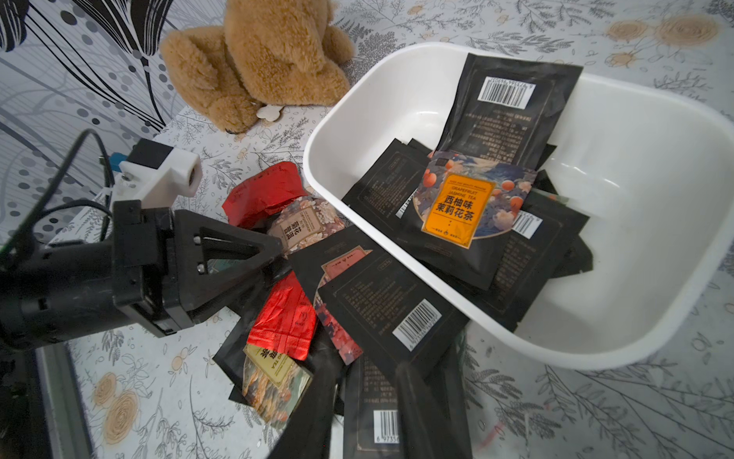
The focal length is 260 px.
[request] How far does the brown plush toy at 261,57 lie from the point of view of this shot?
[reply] About 0.302 m.
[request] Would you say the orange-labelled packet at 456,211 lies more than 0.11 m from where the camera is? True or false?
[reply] True.
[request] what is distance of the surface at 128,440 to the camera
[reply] About 0.230 m.
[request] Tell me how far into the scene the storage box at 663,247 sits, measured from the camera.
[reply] About 0.148 m.
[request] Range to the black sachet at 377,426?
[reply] About 0.165 m.
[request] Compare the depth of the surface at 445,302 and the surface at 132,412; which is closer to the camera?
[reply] The surface at 445,302.
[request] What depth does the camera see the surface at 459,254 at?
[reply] About 0.186 m.
